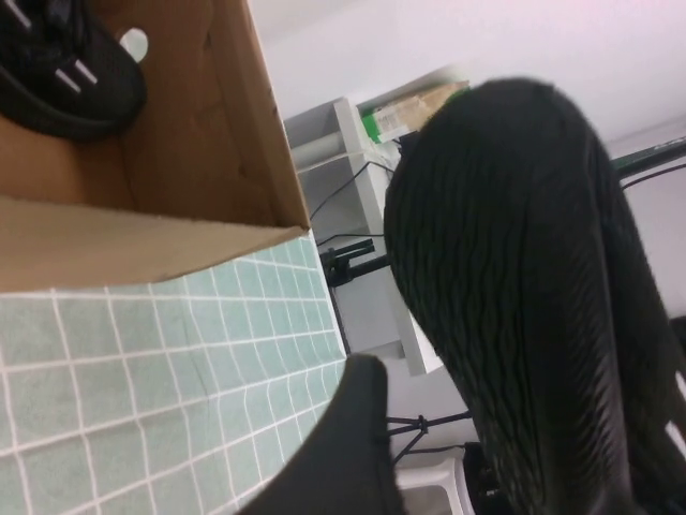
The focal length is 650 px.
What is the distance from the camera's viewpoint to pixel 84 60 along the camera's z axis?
1.193 feet

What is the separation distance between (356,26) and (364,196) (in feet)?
1.150

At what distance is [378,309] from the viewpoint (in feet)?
7.612

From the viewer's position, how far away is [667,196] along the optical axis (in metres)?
2.220

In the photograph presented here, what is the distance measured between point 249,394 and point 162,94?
24.5 centimetres

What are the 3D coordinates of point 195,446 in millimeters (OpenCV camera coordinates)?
(-99, 124, 447)

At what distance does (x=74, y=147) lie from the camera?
0.418 m

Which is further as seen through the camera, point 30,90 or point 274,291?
point 274,291

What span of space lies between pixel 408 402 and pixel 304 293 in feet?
5.995

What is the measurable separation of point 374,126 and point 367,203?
17.9 centimetres

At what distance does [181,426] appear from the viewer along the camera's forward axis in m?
0.439

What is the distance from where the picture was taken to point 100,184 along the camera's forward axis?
1.422 feet

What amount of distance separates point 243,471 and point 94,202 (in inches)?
8.95

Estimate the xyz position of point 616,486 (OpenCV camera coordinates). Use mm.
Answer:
(32, 25, 75)

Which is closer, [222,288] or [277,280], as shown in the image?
[222,288]

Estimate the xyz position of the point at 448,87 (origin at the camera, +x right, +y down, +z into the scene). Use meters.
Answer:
(0.221, -0.365, 1.321)

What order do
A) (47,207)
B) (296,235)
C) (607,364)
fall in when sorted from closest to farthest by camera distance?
(607,364) → (47,207) → (296,235)

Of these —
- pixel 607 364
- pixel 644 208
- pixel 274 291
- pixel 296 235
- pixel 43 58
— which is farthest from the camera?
pixel 644 208

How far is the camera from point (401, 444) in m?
2.400

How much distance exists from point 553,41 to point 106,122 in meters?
1.093

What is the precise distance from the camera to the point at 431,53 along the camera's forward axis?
1.185 meters

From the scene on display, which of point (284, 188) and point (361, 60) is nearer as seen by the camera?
point (284, 188)

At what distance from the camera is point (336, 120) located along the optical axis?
1.301 metres
